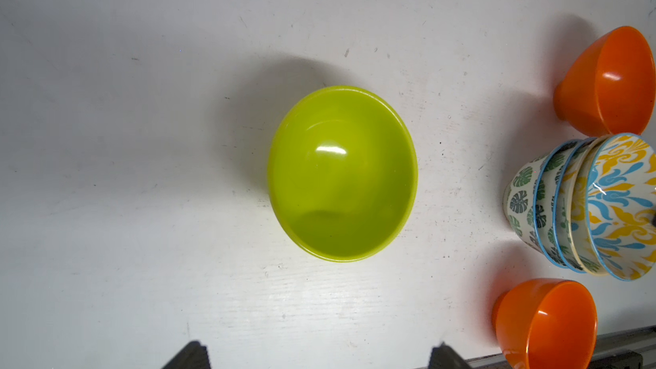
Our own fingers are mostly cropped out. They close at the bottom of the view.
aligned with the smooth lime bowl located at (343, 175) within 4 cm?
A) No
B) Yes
B) Yes
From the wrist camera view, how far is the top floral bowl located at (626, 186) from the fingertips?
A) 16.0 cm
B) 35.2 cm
B) 35.2 cm
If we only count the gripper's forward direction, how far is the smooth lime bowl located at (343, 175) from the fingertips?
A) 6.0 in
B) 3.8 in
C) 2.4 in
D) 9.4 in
A) 6.0 in
